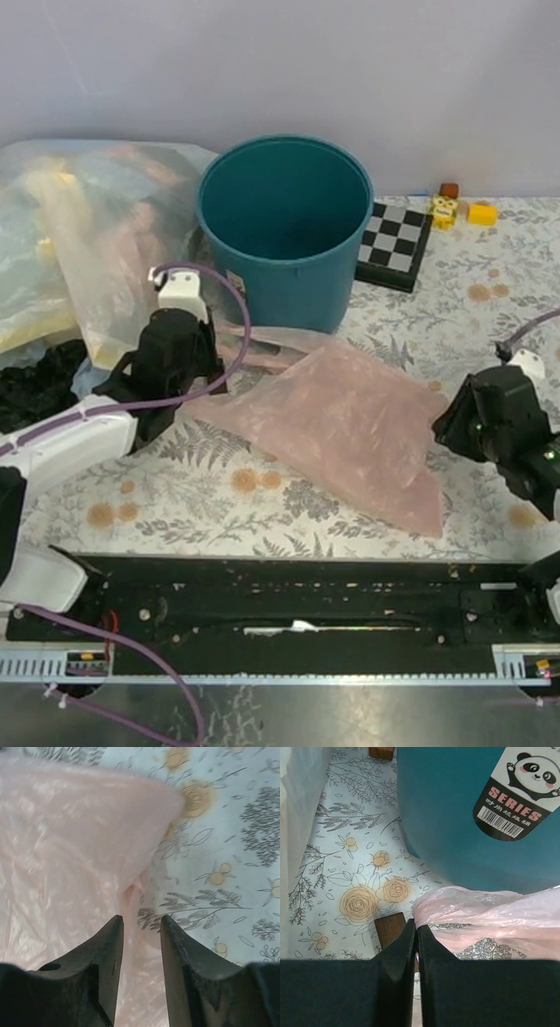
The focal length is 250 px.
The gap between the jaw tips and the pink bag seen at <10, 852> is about 17.3 cm.
